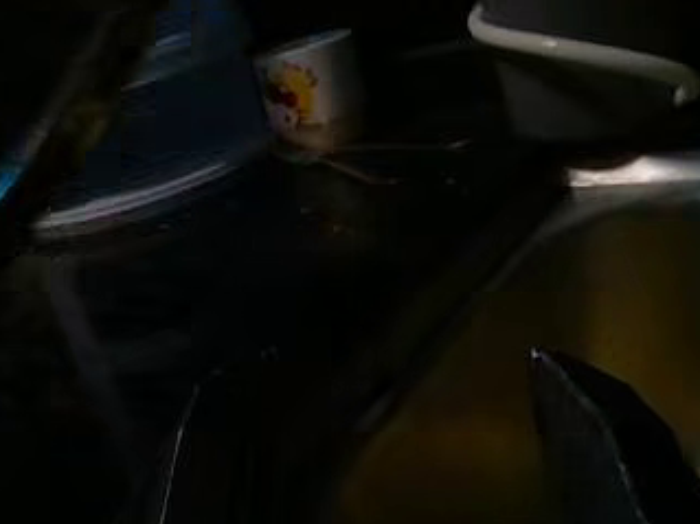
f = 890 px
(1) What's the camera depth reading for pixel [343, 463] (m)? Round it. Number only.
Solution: 0.33
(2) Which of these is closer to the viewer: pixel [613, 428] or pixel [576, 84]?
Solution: pixel [613, 428]
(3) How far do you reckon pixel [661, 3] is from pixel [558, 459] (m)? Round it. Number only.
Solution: 0.44
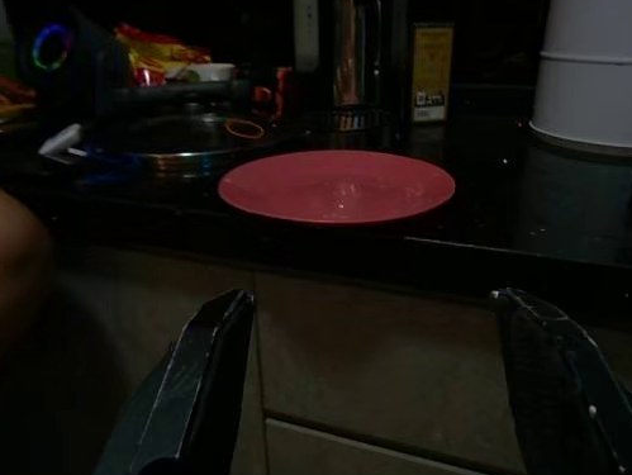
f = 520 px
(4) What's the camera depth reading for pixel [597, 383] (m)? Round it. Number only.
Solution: 0.07
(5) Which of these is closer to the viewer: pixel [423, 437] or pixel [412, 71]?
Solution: pixel [423, 437]
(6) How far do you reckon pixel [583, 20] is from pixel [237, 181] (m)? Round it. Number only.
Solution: 0.45
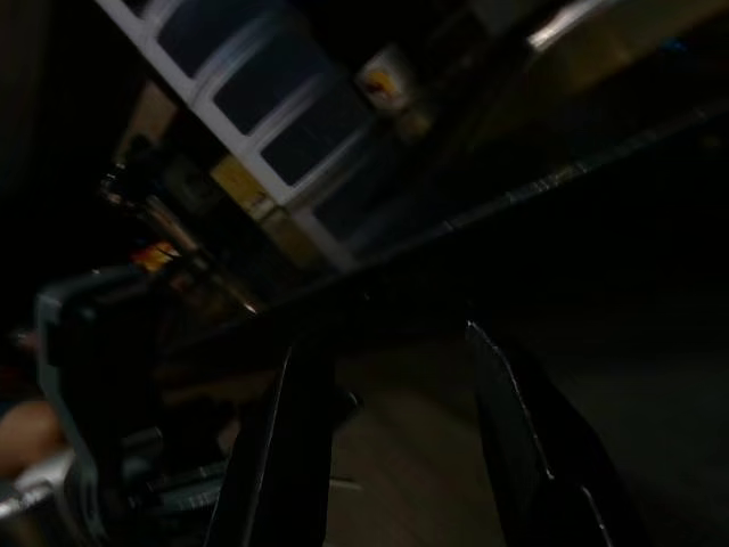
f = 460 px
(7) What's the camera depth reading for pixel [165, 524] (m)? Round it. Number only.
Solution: 0.17
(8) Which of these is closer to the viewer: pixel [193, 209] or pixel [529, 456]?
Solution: pixel [529, 456]
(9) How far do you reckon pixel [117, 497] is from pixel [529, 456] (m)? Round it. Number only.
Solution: 0.17
